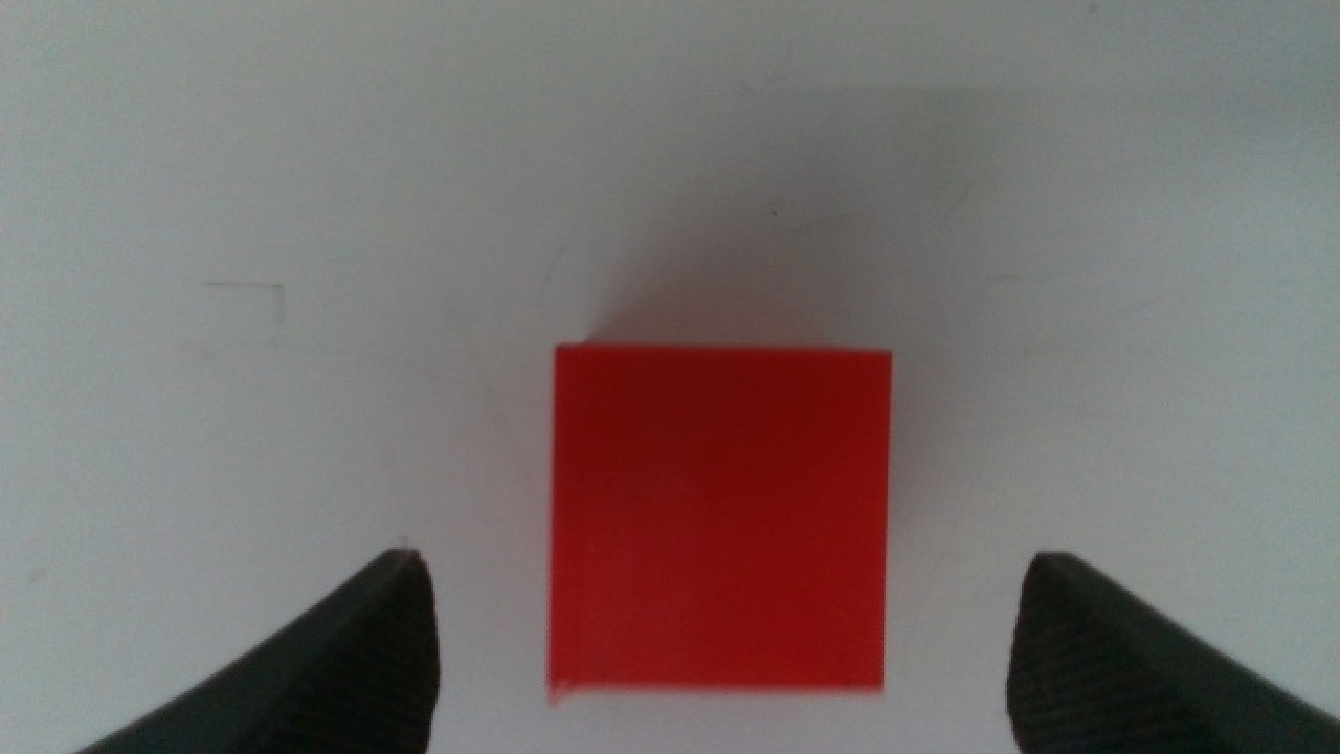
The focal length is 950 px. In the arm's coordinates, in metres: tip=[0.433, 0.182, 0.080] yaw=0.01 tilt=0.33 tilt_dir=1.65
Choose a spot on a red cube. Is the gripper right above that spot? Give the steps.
Red cube: pixel (721, 520)
Spot straight below the gripper: (717, 577)
Gap right in the picture ≈ 0.000 m
Gap up in the picture ≈ 0.009 m
Picture right, in the arm's axes = (cos(yaw), sin(yaw)) = (cos(0.01), sin(0.01)) = (1.000, 0.010)
Picture up, in the arm's axes = (-sin(yaw), cos(yaw)) = (-0.010, 1.000)
Move = gap right × picture right + gap up × picture up = 0.000 × (1.000, 0.010) + 0.009 × (-0.010, 1.000) = (0.000, 0.009) m
Target = tip + move = (0.433, 0.182) + (0.000, 0.009) = (0.433, 0.191) m
Length of the move = √(0.000² + 0.009²) = 0.009 m
Lined up (within 0.02 m)? 0.009 < 0.02, so yes
